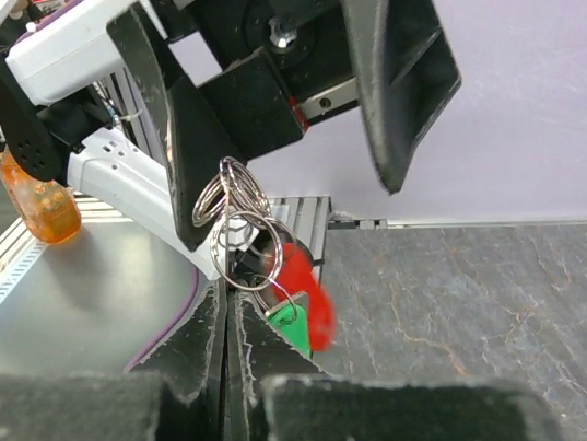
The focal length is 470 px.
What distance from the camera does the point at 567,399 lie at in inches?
18.17

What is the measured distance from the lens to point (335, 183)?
77.3cm

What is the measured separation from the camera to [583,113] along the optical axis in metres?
0.668

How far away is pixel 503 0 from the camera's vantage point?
1.973 feet

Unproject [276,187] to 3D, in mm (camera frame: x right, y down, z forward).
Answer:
(-32, -54, 792)

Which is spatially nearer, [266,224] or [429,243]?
[266,224]

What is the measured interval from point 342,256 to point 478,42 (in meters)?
0.319

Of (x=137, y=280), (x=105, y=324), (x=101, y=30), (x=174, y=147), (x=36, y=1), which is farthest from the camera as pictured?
(x=137, y=280)

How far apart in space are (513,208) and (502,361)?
322 millimetres

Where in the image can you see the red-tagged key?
(305, 289)

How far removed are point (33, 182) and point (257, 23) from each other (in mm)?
599

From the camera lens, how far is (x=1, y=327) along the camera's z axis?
0.603 meters

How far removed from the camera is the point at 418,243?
0.669 meters

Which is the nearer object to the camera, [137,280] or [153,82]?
[153,82]

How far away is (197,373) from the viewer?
73 millimetres

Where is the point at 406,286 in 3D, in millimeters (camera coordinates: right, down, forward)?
(136, 82, 603)

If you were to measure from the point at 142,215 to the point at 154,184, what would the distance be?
0.108ft

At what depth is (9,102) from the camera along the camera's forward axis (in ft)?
1.306

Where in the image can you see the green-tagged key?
(285, 324)
